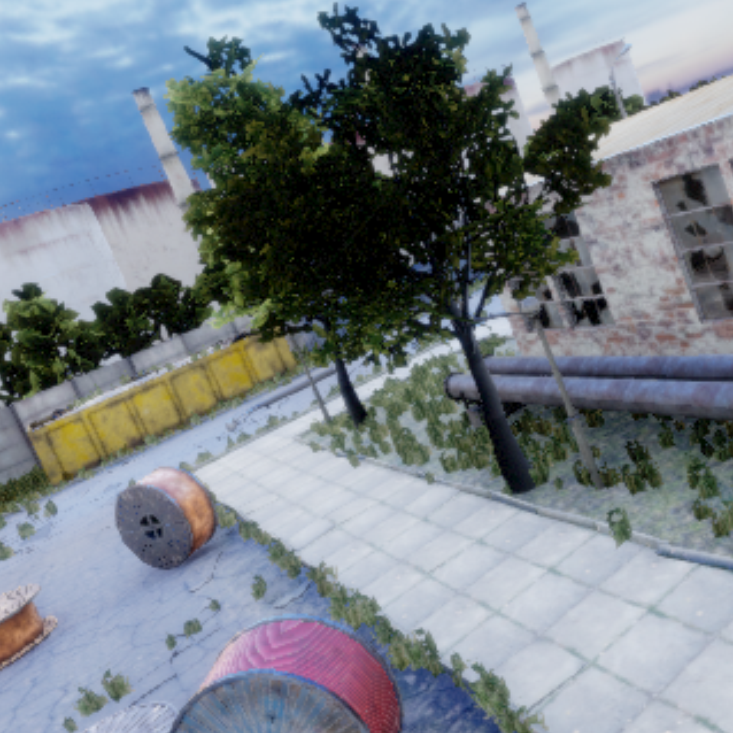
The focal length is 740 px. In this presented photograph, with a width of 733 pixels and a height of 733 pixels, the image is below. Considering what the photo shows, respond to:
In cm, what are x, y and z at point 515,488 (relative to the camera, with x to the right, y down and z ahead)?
(278, 216, 1342)

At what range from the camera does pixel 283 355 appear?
38639 mm

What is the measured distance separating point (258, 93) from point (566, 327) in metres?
10.2

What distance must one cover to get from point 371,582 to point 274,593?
2.11m

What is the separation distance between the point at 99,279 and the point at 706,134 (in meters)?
66.9

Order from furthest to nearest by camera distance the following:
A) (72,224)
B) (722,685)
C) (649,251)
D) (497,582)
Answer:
1. (72,224)
2. (649,251)
3. (497,582)
4. (722,685)

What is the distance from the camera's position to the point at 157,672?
43.5ft

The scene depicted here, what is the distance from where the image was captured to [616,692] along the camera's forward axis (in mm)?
7826

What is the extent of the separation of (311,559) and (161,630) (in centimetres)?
288

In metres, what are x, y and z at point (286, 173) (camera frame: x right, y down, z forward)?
(-1.27, -3.24, 12.23)

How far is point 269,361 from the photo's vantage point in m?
38.4

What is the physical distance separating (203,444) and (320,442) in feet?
28.7

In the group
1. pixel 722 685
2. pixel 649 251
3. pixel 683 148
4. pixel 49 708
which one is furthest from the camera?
pixel 649 251

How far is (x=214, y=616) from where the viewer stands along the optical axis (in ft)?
47.3

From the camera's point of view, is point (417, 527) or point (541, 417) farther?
point (541, 417)

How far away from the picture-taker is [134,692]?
12.9 metres

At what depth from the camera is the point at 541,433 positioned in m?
15.6

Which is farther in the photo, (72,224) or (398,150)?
(72,224)

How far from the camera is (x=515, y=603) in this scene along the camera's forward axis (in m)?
10.3

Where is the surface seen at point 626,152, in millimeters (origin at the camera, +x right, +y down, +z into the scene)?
(5361, -4420, 14147)

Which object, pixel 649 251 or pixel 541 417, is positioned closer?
pixel 649 251

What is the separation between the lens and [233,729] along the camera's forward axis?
7.57m

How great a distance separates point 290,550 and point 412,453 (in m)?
3.61
